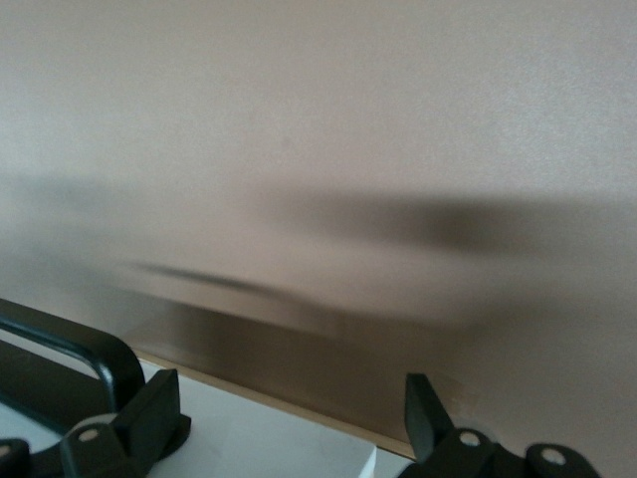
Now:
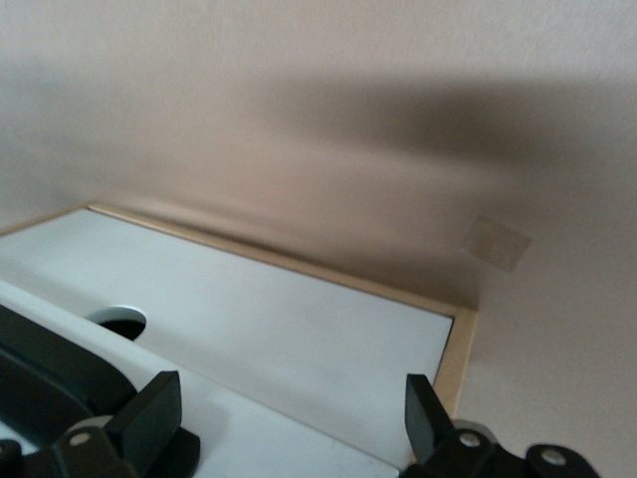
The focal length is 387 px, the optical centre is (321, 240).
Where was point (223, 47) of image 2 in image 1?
[234, 233]
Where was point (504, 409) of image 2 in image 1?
out of view
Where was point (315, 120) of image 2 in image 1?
[304, 291]
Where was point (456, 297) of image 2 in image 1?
hidden
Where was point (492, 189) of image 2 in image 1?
[443, 351]
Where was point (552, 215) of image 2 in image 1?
[493, 374]
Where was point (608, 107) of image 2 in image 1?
[516, 295]
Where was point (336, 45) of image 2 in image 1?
[319, 239]
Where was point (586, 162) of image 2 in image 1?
[510, 334]
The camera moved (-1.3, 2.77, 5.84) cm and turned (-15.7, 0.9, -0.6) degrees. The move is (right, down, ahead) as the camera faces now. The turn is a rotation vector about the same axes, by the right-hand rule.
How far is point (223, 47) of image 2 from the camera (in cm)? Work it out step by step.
In image 1: (234, 233)
Lens distortion: small
Corrected for the turn = (234, 233) rotated by (15.7, -0.9, 0.6) degrees = (224, 122)
Shift in y = 122 - 47 = 75 px
Pixels from centre = 122 - 240 = -118 px
Depth = (focal length × move down - pixels from centre × move ahead) / shift = (387 × 2.77 - (-118) × 5.84) / 75 = (1071.99 - (-689.12)) / 75 = 1761.11 / 75 = 23.5 cm
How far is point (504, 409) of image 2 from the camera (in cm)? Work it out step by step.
In image 1: out of view, so can't triangulate
Depth ≈ 23.9 cm
